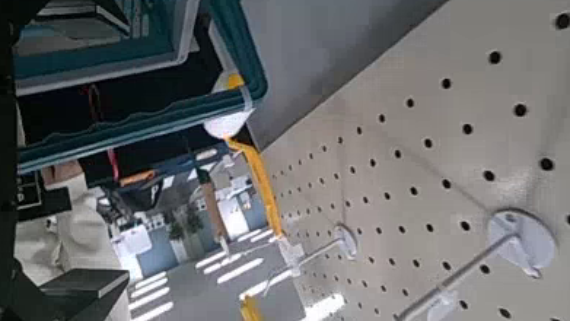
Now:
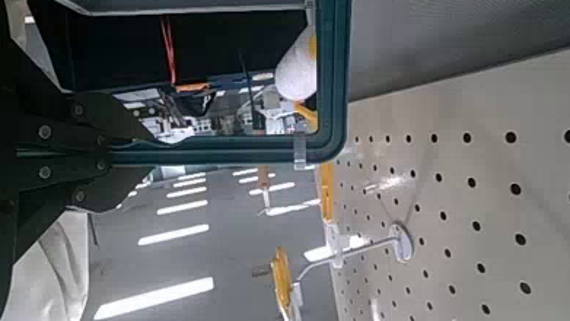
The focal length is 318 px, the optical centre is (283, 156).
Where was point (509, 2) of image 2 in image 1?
[356, 34]
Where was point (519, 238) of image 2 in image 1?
[413, 190]
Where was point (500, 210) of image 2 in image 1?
[395, 175]
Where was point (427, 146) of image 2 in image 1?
[338, 148]
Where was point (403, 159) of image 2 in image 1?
[325, 167]
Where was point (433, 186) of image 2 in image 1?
[351, 178]
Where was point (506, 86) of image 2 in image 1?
[367, 84]
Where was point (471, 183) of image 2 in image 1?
[372, 163]
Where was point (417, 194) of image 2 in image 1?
[344, 192]
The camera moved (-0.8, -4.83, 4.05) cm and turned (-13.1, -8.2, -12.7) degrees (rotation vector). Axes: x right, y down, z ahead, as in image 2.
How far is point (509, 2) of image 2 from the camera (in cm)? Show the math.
In image 1: (356, 34)
Lens distortion: small
Without the rotation = (356, 34) rotated by (13.1, 8.2, 12.7) degrees = (458, -39)
Parallax in x = 458 − 509 = -51 px
Pixels from centre = 458 − 283 = 175 px
Depth = (focal length × move right − pixels from centre × move ahead) / parallax = (318 × (-0.8) − 175 × 4.05) / (-51) = (-254.4 − 708.75) / (-51) = -963.15 / (-51) = 18.9 cm
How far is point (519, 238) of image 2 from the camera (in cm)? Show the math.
In image 1: (413, 190)
Lens distortion: small
Without the rotation = (413, 190) rotated by (13.1, 8.2, 12.7) degrees = (465, 152)
Parallax in y = 152 − 238 = -86 px
Pixels from centre = 152 − 156 = -4 px
Depth = (focal length × move down − pixels from centre × move ahead) / parallax = (318 × (-4.83) − (-4) × 4.05) / (-86) = (-1535.94 − (-16.2)) / (-86) = -1519.74 / (-86) = 17.7 cm
